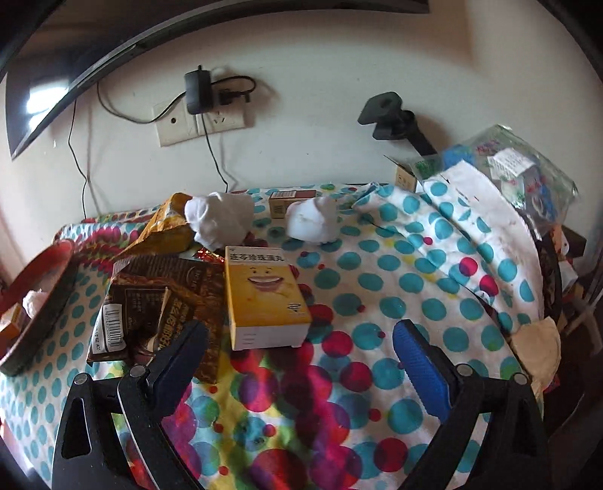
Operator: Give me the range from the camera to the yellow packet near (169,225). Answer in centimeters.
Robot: 21.2 centimeters
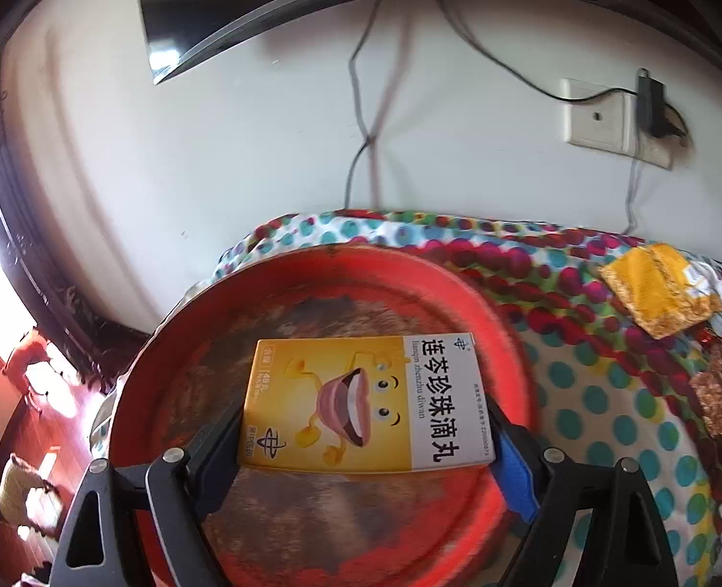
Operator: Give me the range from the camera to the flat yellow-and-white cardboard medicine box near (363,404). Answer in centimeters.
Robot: 9.1 centimeters
